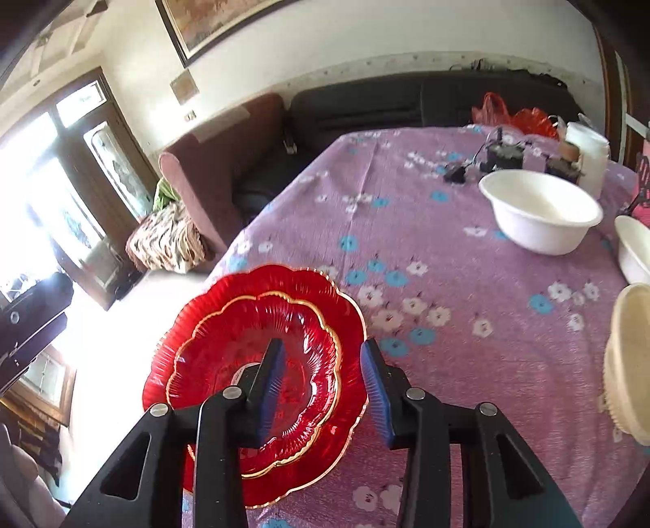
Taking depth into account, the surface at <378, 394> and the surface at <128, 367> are 200.2 centimetres apart.
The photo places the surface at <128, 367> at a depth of 134.8 centimetres.
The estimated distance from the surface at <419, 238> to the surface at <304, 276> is 14.1 centimetres.
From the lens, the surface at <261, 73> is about 133.7 centimetres away.
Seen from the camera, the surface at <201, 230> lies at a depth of 130.7 centimetres.
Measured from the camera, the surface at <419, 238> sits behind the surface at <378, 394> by 17.8 centimetres.
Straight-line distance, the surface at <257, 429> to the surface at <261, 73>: 206.7 centimetres.
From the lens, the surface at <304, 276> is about 20.7 centimetres away.
